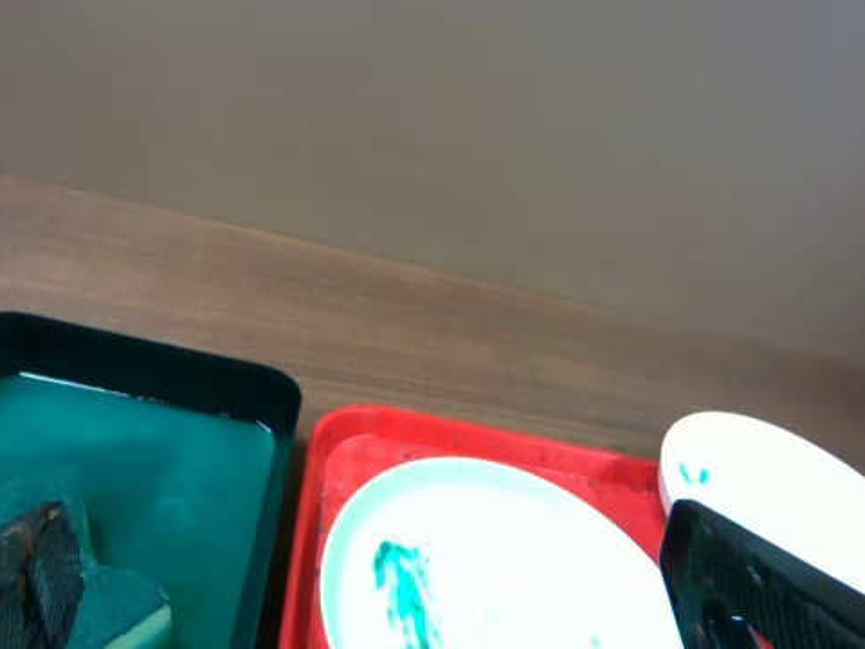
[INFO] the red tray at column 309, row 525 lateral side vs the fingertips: left
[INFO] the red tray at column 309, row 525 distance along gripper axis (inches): 5.9
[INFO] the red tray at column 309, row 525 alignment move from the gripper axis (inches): 1.3 left, 5.8 down
